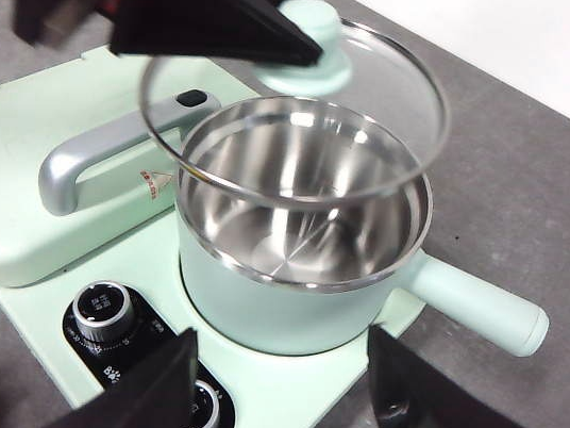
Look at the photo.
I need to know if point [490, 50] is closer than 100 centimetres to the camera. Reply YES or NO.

YES.

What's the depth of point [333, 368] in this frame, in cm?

~30.5 centimetres.

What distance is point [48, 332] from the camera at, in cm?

~29.4 centimetres.

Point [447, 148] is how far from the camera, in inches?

~22.1 inches.

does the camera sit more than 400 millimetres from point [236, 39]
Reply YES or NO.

NO.

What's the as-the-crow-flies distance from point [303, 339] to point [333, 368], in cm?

~3.4 centimetres.

